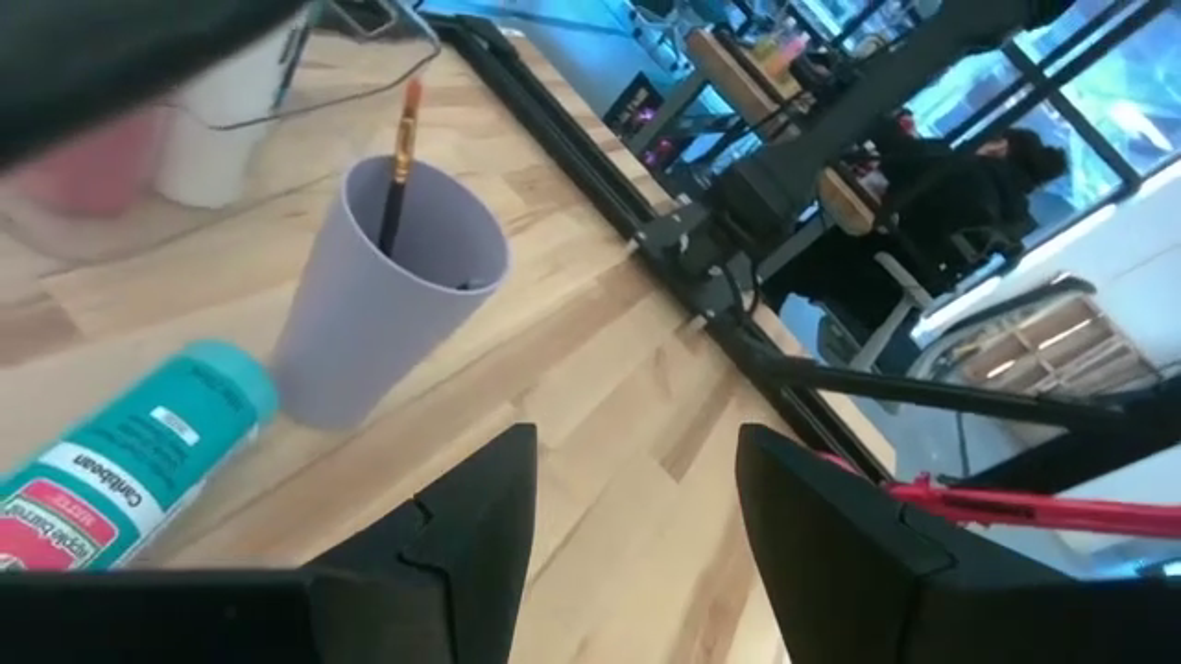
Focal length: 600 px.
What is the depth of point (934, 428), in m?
3.626
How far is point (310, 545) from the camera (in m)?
0.270
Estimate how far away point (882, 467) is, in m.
0.677
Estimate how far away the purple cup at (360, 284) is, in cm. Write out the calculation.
Physical span: about 6.5 cm
Edges: (316, 240), (428, 352)
Span in the image = sqrt((428 - 316)^2 + (352 - 240)^2) = 158 px
Distance from the camera = focal length * physical span / span in the image = 600 * 6.5 / 158 = 24.7 cm
